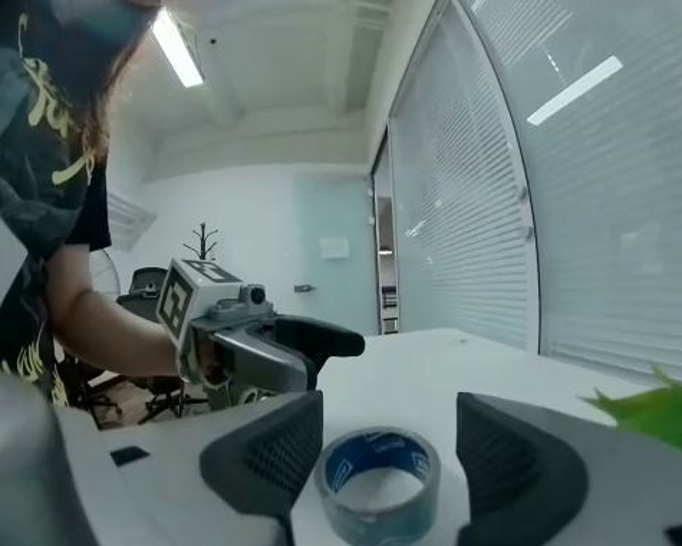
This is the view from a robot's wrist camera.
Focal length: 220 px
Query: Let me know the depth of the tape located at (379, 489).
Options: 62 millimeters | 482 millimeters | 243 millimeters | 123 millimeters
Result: 123 millimeters
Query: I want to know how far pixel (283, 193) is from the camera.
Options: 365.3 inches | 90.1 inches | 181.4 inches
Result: 90.1 inches
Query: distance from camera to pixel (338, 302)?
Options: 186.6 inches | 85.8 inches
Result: 85.8 inches
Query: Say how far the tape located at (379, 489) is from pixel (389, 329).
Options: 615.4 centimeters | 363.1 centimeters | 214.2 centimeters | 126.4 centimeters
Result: 214.2 centimeters
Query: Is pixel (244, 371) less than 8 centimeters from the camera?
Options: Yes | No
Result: No
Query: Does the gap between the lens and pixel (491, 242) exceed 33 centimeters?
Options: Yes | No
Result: Yes
